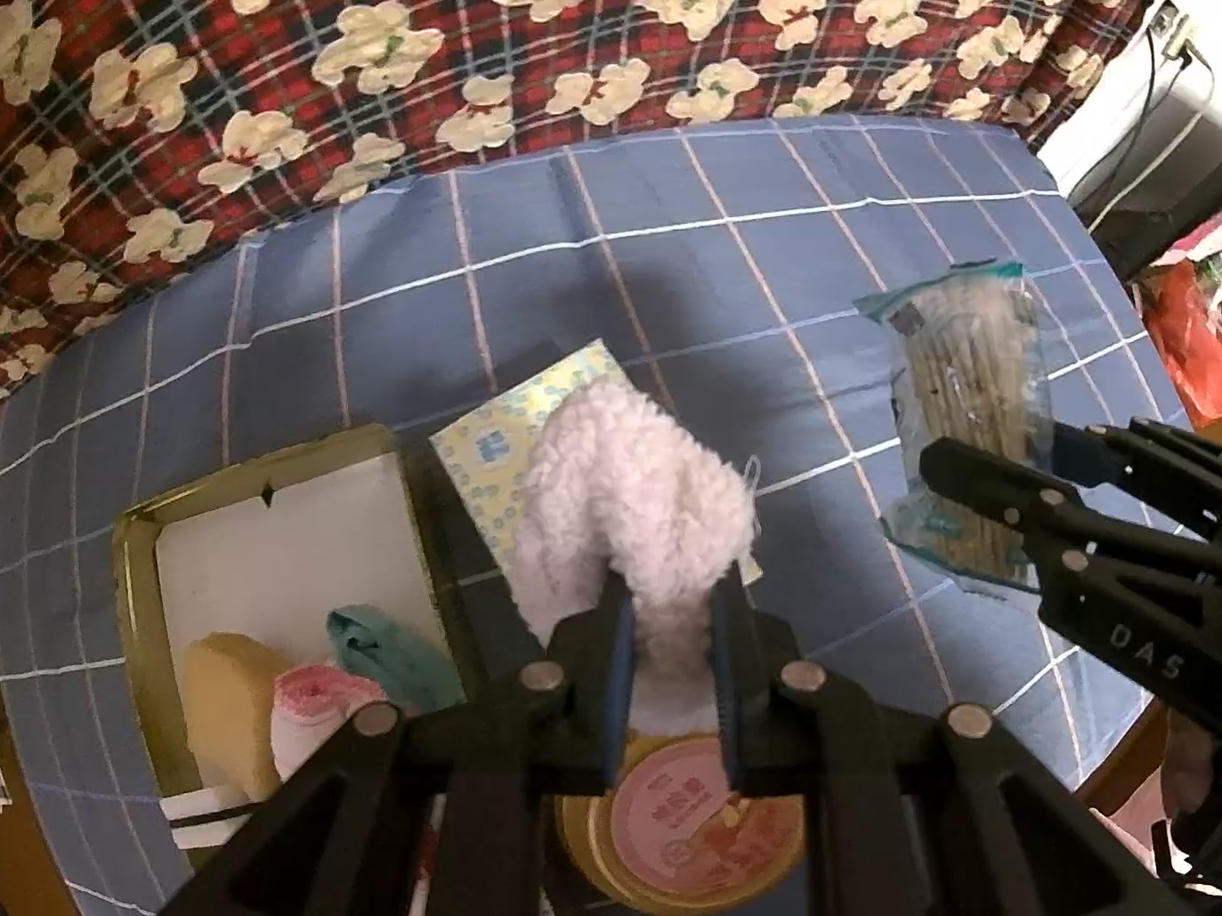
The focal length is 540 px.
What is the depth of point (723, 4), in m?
0.287
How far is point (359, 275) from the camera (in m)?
0.296
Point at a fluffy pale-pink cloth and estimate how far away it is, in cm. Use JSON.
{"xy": [627, 495], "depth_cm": 11.4}
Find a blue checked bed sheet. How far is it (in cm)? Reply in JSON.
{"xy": [716, 250], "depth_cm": 34.2}
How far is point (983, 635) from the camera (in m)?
0.273
